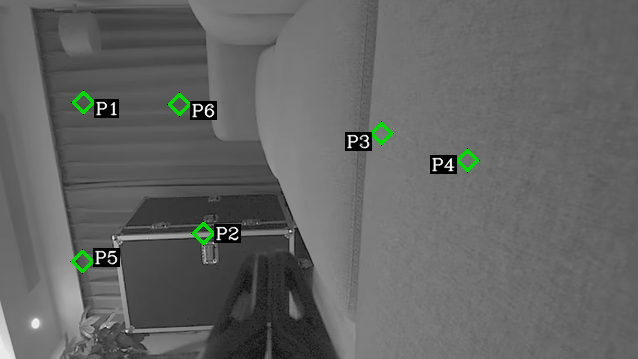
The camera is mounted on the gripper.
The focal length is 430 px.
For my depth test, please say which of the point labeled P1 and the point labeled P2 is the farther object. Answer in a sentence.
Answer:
Checking the point labeled P1 against the point labeled P2, the farther from the camera turns out to be the point labeled P1.
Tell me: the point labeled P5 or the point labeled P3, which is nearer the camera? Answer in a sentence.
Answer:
Of the point labeled P3 and the point labeled P5, the one nearer the lens is the point labeled P3.
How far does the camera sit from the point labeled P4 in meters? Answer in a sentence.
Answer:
Relative to the camera, the point labeled P4 sits at a depth of 0.22 m.
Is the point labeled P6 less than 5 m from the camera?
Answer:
Yep.
